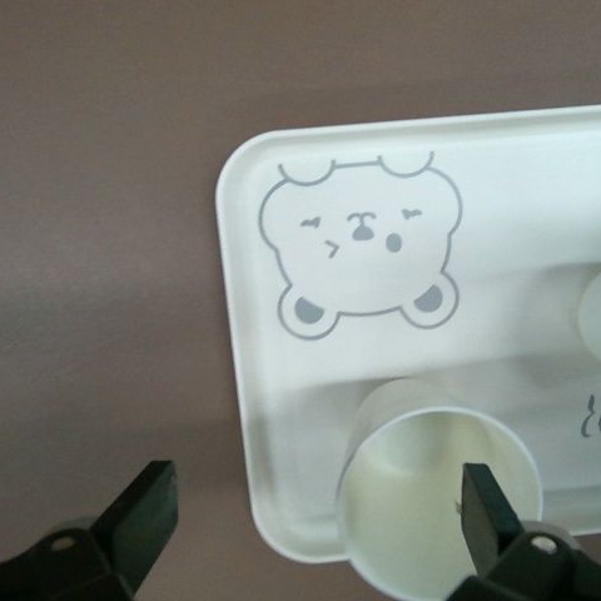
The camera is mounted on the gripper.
To line the gripper up with the tray located at (x=430, y=249), it needs to move 5.1 cm to the right.
The lateral offset of the cup located at (x=413, y=435) from the gripper fingertips is 4.4 cm to the right.
Ignoring sideways offset, the tray located at (x=430, y=249) is ahead of the fingertips along the tool axis by 9.2 cm.
In this image, the depth of the cup located at (x=413, y=435) is roughly 25.7 cm.
